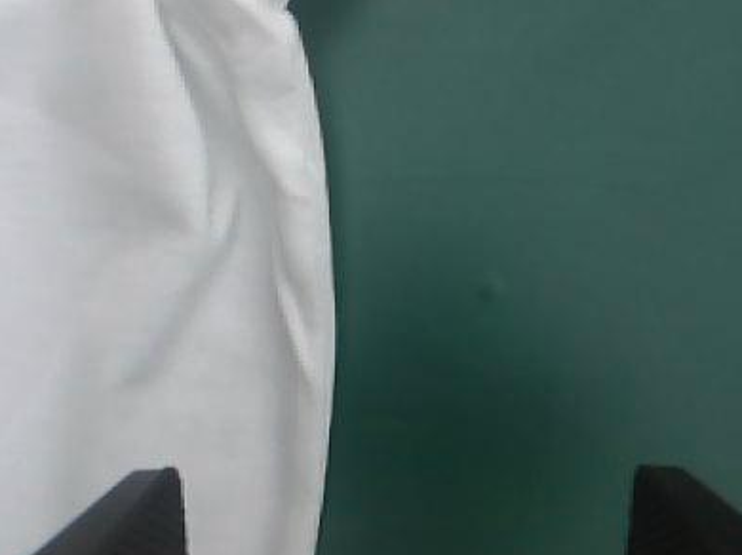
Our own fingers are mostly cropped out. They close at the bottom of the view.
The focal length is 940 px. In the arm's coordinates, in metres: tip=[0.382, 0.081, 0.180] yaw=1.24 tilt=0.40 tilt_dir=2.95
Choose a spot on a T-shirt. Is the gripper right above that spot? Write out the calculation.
T-shirt: at (59, 284)
Going straight down, the gripper lands at: (418, 441)
Offset right in the picture ≈ -0.083 m
Offset up in the picture ≈ 0.034 m
Picture right, in the arm's axes = (cos(yaw), sin(yaw)) = (cos(1.24), sin(1.24)) = (0.325, 0.946)
Picture up, in the arm's axes = (-sin(yaw), cos(yaw)) = (-0.946, 0.325)
Move = offset right · picture right + offset up · picture up = -0.083 · (0.325, 0.946) + 0.034 · (-0.946, 0.325) = (-0.059, -0.067) m
Target = tip + move = (0.382, 0.081) + (-0.059, -0.067) = (0.323, 0.014) m
Distance to move = √((-0.059)² + (-0.067)²) = 0.089 m
Lined up (within 0.02 m)? 0.089 ≥ 0.02, so no
